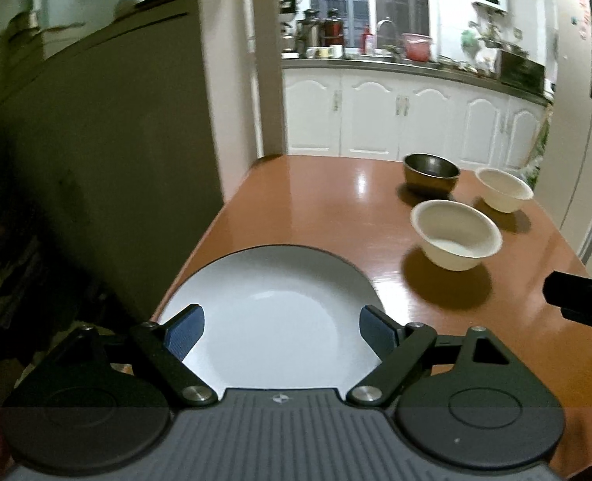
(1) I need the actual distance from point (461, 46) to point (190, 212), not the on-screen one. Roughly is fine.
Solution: 222cm
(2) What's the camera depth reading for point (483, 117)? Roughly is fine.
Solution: 140cm
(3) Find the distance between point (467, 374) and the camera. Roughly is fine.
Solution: 6cm
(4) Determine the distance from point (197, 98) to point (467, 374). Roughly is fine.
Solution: 38cm
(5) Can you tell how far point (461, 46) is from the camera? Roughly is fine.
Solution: 151cm
